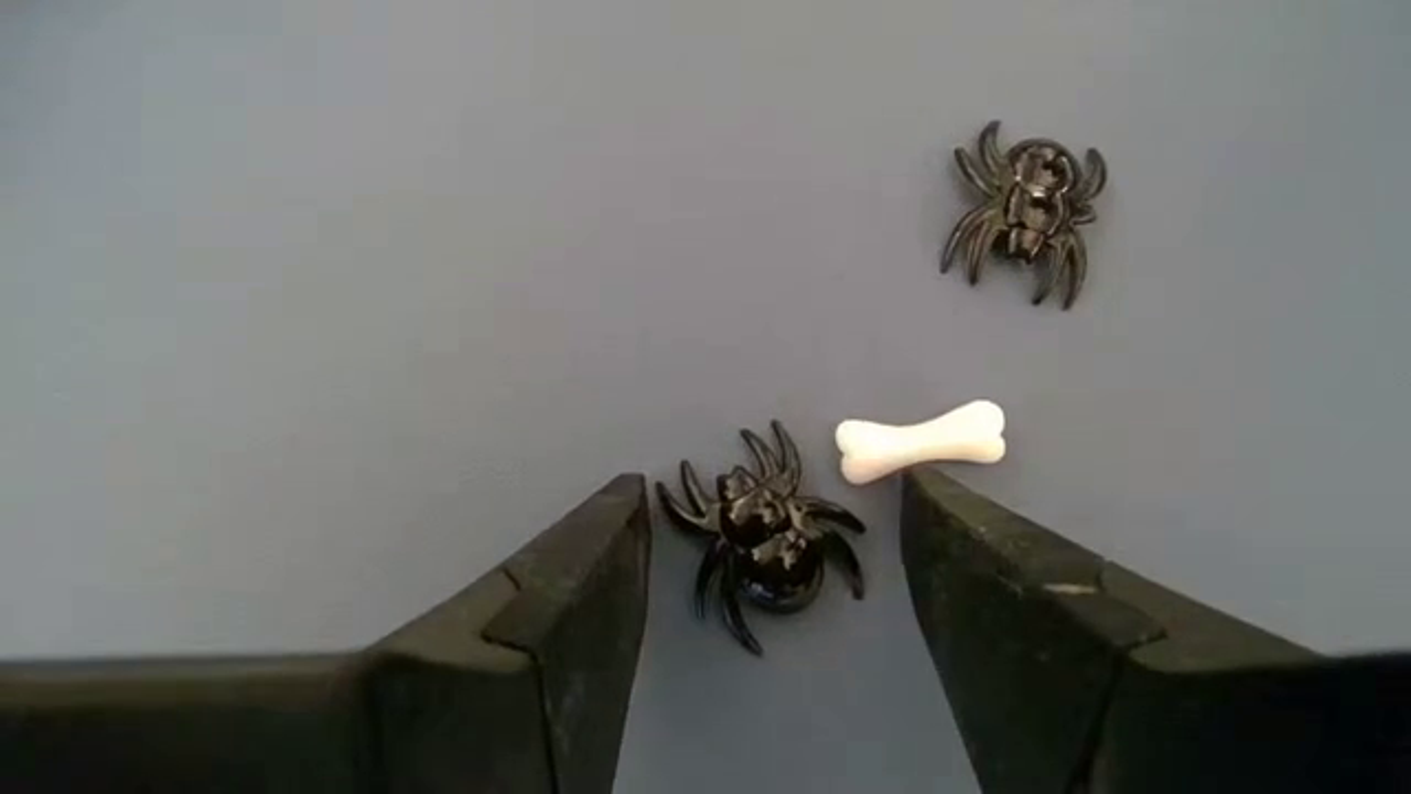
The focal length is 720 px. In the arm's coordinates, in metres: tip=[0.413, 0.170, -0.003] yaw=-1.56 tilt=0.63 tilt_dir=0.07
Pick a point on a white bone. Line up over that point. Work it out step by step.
White bone: pixel (920, 442)
Where the gripper would land: (773, 517)
Error right in the image ~ 0.022 m
Error up in the image ~ 0.012 m
Image right, in the arm's axes = (cos(yaw), sin(yaw)) = (cos(-1.56), sin(-1.56)) = (0.011, -1.000)
Image up, in the arm's axes = (-sin(yaw), cos(yaw)) = (1.000, 0.011)
Move = error right * image right + error up * image up = 0.022 * (0.011, -1.000) + 0.012 * (1.000, 0.011) = (0.012, -0.022) m
Goal = tip + move = (0.413, 0.170) + (0.012, -0.022) = (0.425, 0.148) m
Distance to move = sqrt(0.012**2 + (-0.022)**2) = 0.025 m
Lined up already (within 0.02 m)? 0.025 >= 0.02, so no
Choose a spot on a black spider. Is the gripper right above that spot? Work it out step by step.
Black spider: pixel (759, 537)
Where the gripper would land: (773, 517)
Error right in the image ~ -0.002 m
Error up in the image ~ -0.003 m
Image right, in the arm's axes = (cos(yaw), sin(yaw)) = (cos(-1.56), sin(-1.56)) = (0.011, -1.000)
Image up, in the arm's axes = (-sin(yaw), cos(yaw)) = (1.000, 0.011)
Move = error right * image right + error up * image up = -0.002 * (0.011, -1.000) + (-0.003) * (1.000, 0.011) = (-0.003, 0.002) m
Goal = tip + move = (0.413, 0.170) + (-0.003, 0.002) = (0.410, 0.172) m
Distance to move = sqrt((-0.003)**2 + 0.002**2) = 0.004 m
Lined up (within 0.02 m)? 0.004 < 0.02, so yes
